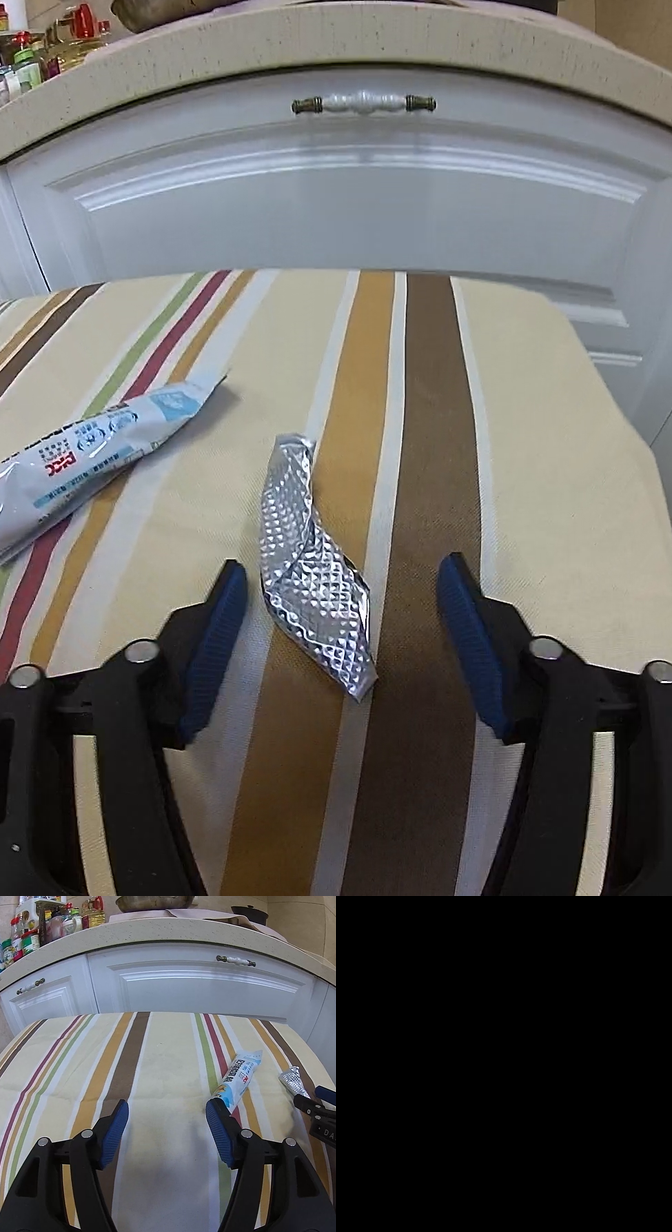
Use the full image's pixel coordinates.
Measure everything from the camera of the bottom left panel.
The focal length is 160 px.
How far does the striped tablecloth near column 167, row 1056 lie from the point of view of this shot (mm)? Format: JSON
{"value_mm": 234}

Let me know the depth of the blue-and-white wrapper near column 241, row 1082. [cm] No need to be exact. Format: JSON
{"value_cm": 16}

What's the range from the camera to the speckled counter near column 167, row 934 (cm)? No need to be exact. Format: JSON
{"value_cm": 28}

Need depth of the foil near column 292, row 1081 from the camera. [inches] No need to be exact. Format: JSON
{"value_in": 7}

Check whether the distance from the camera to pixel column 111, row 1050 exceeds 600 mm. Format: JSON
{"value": false}

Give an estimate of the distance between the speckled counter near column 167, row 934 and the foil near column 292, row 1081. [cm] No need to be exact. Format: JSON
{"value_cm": 38}

